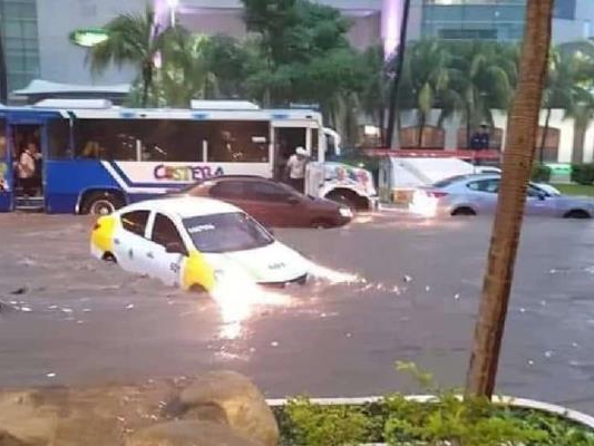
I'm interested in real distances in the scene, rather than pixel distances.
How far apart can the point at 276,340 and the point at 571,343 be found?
301 cm

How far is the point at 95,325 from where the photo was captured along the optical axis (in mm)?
8635

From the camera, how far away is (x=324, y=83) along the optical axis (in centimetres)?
3276

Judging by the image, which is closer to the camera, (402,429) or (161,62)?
(402,429)

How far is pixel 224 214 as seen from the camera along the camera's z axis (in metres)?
11.0

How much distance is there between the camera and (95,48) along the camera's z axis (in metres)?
30.3

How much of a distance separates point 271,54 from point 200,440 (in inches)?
1203

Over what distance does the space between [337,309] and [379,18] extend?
164 feet

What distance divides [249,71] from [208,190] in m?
17.7

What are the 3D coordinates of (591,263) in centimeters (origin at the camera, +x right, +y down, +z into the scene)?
(493, 68, 1415)

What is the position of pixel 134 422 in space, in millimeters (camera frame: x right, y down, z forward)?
(-860, 1053, 4257)

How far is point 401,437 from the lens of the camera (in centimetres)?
409

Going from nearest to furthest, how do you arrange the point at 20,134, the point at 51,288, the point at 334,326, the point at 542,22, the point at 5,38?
the point at 542,22
the point at 334,326
the point at 51,288
the point at 20,134
the point at 5,38

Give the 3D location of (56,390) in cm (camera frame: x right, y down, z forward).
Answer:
(-146, 102, 485)

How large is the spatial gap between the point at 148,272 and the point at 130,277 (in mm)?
390

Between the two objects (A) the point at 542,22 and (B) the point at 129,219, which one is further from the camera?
(B) the point at 129,219

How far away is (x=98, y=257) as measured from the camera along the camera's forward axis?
1215 centimetres

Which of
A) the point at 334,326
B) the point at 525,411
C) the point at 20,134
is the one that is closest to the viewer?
the point at 525,411

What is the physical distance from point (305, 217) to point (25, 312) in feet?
30.0

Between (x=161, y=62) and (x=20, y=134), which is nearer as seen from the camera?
(x=20, y=134)

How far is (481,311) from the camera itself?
13.7ft

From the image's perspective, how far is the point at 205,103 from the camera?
853 inches

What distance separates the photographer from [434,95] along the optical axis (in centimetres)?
4524
